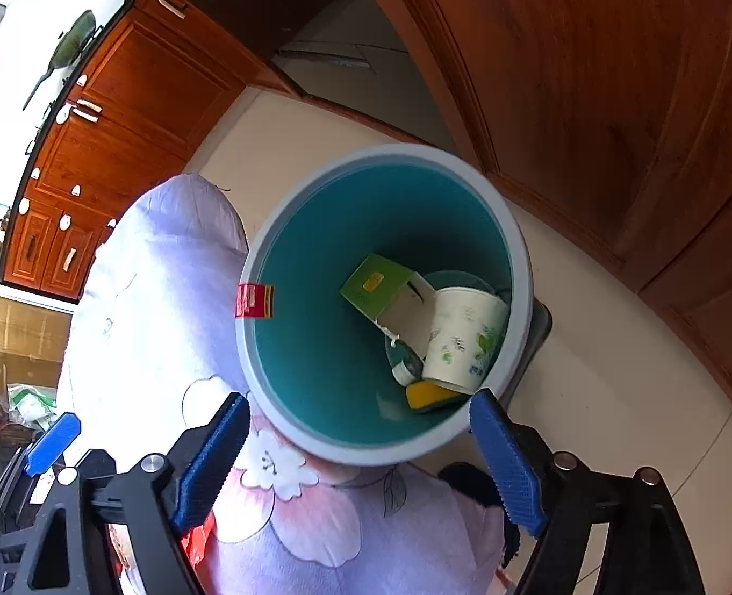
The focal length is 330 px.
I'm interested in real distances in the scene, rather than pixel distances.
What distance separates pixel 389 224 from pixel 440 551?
30.0 cm

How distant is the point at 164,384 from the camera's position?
0.711 feet

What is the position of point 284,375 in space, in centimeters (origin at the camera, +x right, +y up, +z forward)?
(-6.9, -6.6, 26.9)

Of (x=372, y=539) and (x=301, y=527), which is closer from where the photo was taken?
(x=301, y=527)

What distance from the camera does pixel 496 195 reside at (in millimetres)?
181

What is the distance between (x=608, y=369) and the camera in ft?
1.435

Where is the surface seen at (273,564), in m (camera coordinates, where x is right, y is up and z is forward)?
(-0.055, -0.159, 0.144)

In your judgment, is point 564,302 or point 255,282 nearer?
point 255,282

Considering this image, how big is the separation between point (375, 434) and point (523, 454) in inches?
7.37

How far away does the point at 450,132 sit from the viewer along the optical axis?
443 millimetres

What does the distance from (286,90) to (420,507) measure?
1.064 m

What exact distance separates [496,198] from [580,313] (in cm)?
42.7

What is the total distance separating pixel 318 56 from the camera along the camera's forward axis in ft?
1.597

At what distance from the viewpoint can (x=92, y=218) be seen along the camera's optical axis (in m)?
0.988

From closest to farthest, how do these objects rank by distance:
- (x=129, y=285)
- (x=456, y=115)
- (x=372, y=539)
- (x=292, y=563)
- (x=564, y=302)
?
(x=292, y=563)
(x=372, y=539)
(x=129, y=285)
(x=456, y=115)
(x=564, y=302)

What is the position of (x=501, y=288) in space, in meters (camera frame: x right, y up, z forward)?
(0.115, 0.008, 0.265)

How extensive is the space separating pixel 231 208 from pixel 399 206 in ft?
1.058

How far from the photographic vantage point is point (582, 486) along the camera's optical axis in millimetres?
58

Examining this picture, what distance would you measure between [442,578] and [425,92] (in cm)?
54.6

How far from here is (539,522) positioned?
53 mm

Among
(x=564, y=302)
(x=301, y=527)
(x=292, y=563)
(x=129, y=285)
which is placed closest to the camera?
(x=292, y=563)

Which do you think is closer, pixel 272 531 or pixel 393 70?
pixel 272 531

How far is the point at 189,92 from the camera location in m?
0.961
